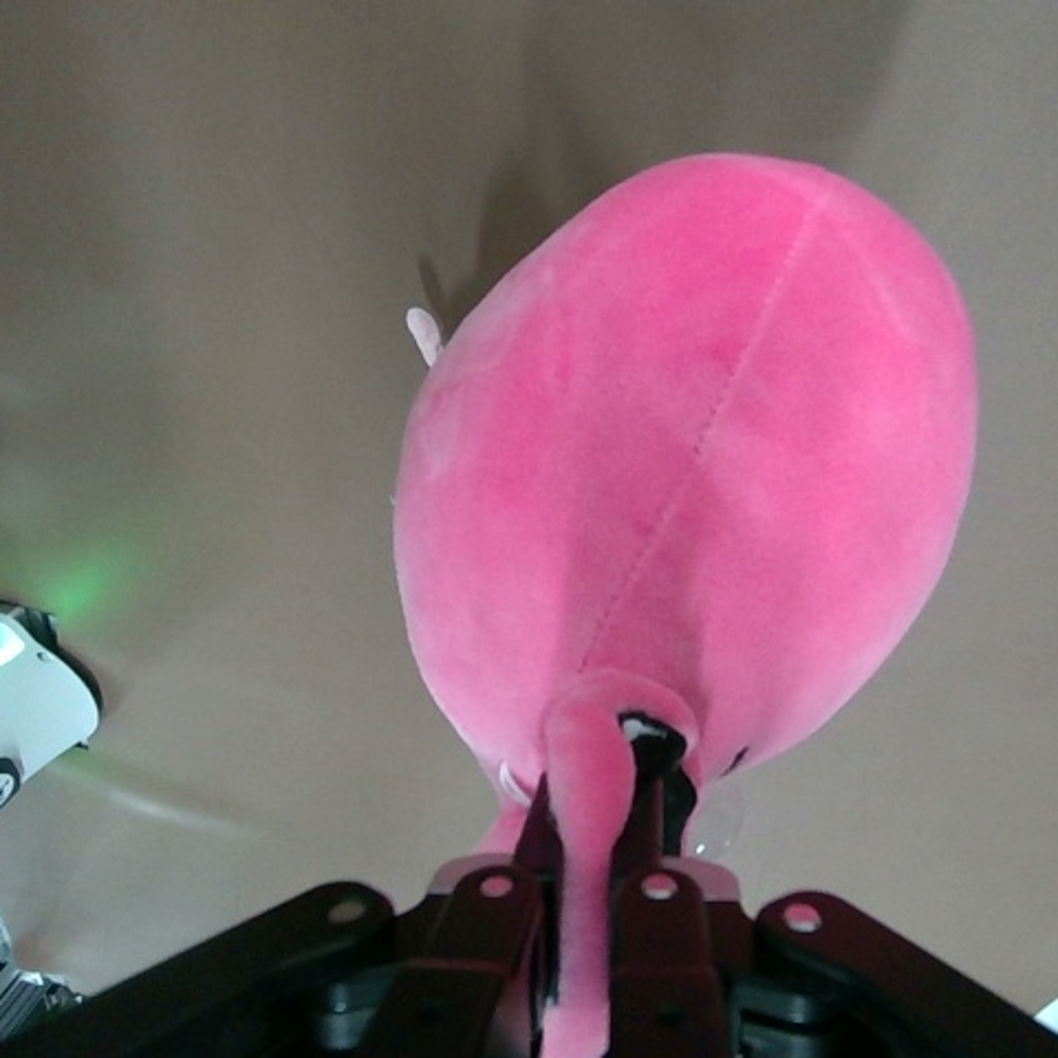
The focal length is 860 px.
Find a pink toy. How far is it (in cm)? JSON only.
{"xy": [686, 461], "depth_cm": 16.2}
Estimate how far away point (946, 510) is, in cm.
19.0
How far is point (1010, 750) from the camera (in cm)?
62.5
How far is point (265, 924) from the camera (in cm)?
10.8
